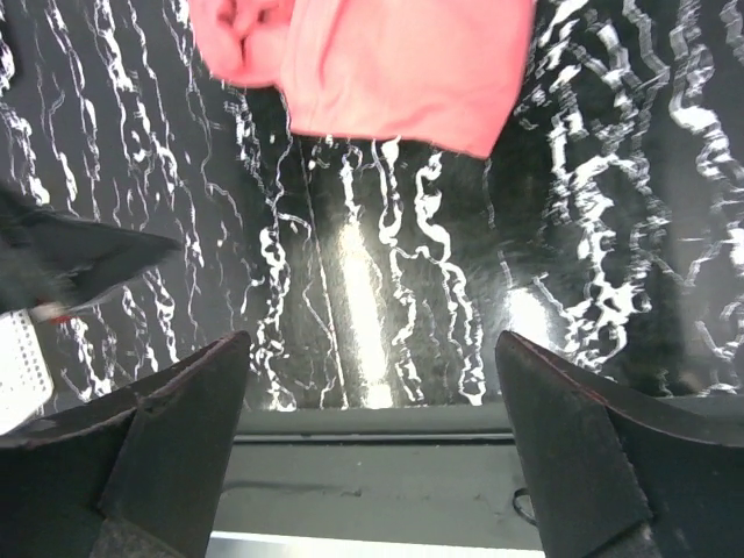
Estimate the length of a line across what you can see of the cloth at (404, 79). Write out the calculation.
Actual size ≈ 26.9 cm
Edge pixels: (222, 79), (521, 79)
Apparent size = 521 - 222 = 299 px
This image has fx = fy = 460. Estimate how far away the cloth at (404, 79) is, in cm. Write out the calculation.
Depth = focal length * actual size / apparent size = 460 * 26.9 / 299 = 41.4 cm
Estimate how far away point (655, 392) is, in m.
0.40
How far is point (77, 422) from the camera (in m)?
0.08
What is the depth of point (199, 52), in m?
0.45
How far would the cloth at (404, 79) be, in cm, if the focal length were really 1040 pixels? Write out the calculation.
Depth = focal length * actual size / apparent size = 1040 * 26.9 / 299 = 93.6 cm
